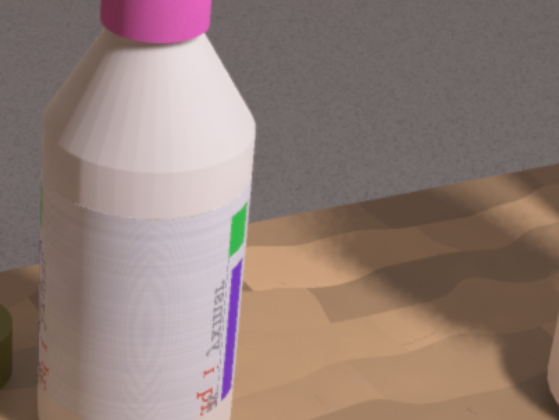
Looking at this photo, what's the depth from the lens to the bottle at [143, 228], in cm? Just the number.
42.1
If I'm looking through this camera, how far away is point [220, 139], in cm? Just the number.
42.1
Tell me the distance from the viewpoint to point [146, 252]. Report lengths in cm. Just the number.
42.5
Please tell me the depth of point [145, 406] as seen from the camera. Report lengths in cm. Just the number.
45.2
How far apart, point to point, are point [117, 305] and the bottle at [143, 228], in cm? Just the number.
2.6
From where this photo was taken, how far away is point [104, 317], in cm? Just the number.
43.7
